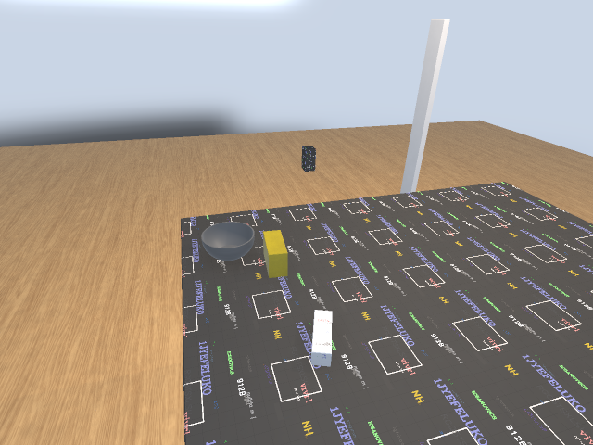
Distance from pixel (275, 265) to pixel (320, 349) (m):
0.22 metres
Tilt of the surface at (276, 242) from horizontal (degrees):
0 deg
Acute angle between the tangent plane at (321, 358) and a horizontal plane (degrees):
89 deg
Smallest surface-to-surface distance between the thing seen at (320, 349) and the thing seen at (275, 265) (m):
0.13 metres
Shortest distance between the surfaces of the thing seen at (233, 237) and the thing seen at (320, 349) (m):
0.21 metres
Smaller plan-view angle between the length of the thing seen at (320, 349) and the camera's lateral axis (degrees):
85 deg
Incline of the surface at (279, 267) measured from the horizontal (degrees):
90 deg
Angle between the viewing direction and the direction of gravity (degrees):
61 deg
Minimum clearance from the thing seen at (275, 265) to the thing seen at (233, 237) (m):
0.02 metres
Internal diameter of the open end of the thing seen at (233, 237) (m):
0.11 metres
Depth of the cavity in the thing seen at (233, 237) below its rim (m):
0.05 metres
